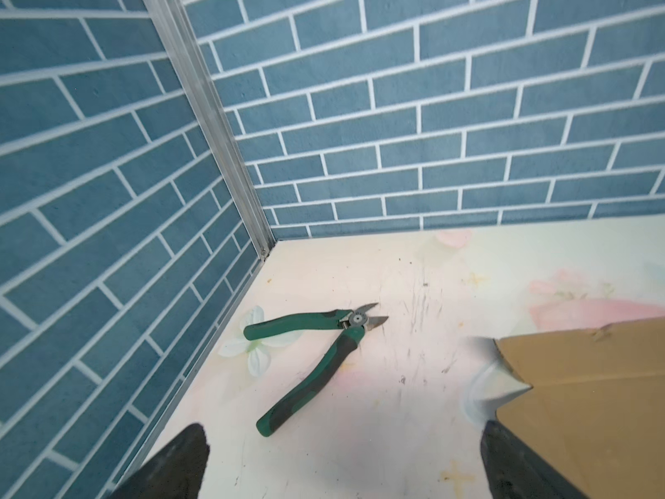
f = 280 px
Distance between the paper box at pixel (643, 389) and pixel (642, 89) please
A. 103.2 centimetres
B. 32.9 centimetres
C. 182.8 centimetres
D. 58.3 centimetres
B. 32.9 centimetres
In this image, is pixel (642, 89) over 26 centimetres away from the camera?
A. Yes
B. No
A. Yes
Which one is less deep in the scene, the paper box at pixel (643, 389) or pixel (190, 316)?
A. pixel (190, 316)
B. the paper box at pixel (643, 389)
B. the paper box at pixel (643, 389)
